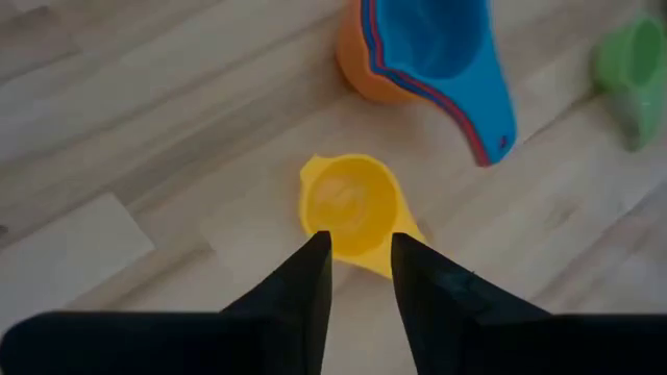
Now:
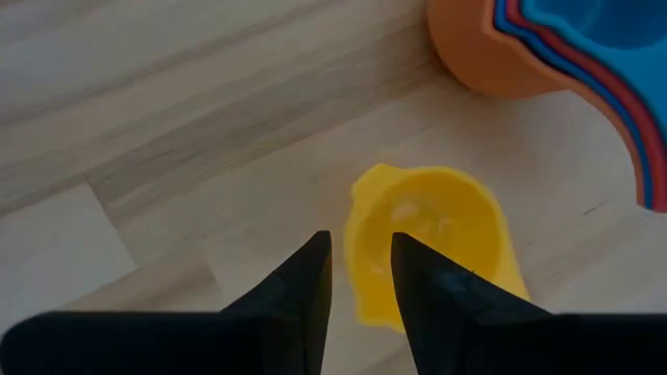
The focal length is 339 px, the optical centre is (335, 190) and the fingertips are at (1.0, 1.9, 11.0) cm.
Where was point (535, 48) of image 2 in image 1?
[396, 81]
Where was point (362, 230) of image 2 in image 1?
[309, 200]
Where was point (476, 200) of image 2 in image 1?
[378, 173]
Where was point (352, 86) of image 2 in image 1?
[291, 104]
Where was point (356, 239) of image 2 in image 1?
[306, 206]
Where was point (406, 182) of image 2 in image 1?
[334, 166]
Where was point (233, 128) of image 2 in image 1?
[211, 142]
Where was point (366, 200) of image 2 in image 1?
[309, 181]
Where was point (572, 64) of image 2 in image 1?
[419, 89]
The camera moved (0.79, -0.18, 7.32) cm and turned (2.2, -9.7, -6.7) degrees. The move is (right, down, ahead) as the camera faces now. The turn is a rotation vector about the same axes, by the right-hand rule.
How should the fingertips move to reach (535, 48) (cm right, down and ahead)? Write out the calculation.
Match in image 1: (396, 81)
Lens distortion: small
Without the rotation = (396, 81) rotated by (-2.2, 9.7, 6.7) degrees = (469, 102)
Disparity in x = 469 - 535 = -66 px
Pixels from centre = 469 - 335 = 134 px
Depth = (focal length * move right - pixels from centre * move ahead) / disparity = (339 * 0.79 - 134 * 7.32) / (-66) = (267.81 - 980.88) / (-66) = -713.07 / (-66) = 10.8 cm
Right of the camera = (x - centre x) * depth / focal length = (535 - 335) * 10.8 / 339 = 6.4 cm
Down from the camera = (y - centre y) * depth / focal length = (48 - 190) * 10.8 / 339 = -4.5 cm
Offset = (right, down, depth) - fingertips = (6.4, -4.5, 10.8) - (1.0, 1.9, 11.0) = (5.4, -6.4, -0.2) cm
Would closing now pinch that exact spot? no
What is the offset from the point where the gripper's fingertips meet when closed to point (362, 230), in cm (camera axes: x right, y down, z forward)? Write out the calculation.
Match in image 1: (309, 200)
Lens distortion: small
Without the rotation = (309, 200) rotated by (-2.2, 9.7, 6.7) degrees = (365, 213)
Disparity in y = 213 - 230 = -17 px
Pixels from centre = 213 - 190 = 23 px
Depth = (focal length * move down - pixels from centre * move ahead) / disparity = (339 * (-0.18) - 23 * 7.32) / (-17) = (-61.02 - 168.36) / (-17) = -229.38 / (-17) = 13.5 cm
Right of the camera = (x - centre x) * depth / focal length = (362 - 335) * 13.5 / 339 = 1.1 cm
Down from the camera = (y - centre y) * depth / focal length = (230 - 190) * 13.5 / 339 = 1.6 cm
Offset = (right, down, depth) - fingertips = (1.1, 1.6, 13.5) - (1.0, 1.9, 11.0) = (0.1, -0.3, 2.5) cm
Would closing now pinch that exact spot? no
